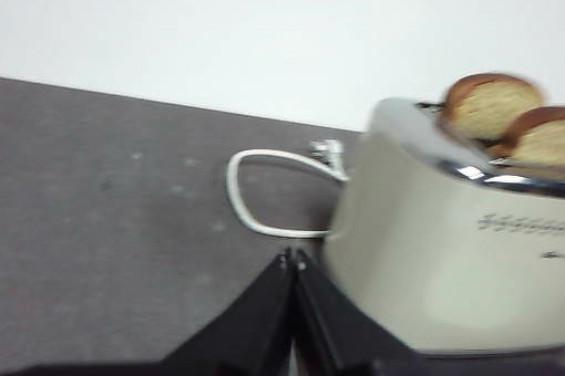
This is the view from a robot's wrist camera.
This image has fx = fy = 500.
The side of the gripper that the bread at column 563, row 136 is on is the right.
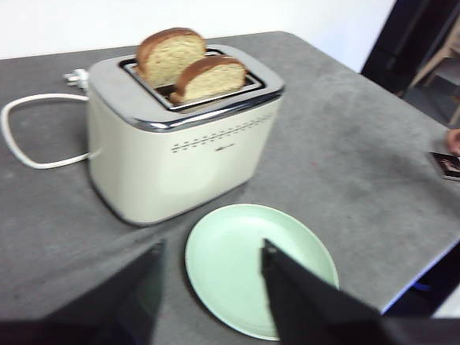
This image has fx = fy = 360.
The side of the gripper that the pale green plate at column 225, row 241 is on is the right.
